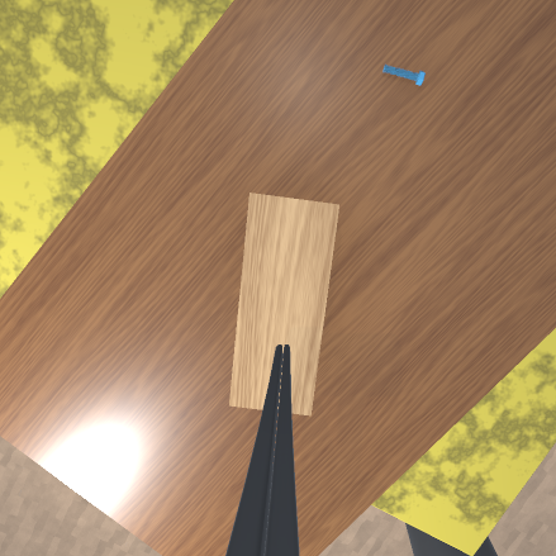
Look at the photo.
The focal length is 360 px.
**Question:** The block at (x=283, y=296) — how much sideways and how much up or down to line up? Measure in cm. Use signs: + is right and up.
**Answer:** [-0.2, +0.2]

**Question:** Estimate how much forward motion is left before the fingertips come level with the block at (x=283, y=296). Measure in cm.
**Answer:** 3.2

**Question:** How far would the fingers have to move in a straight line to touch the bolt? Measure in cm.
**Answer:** 15.4

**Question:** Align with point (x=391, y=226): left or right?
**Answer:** right

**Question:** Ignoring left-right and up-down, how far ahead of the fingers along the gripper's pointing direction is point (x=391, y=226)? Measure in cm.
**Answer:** 8.4

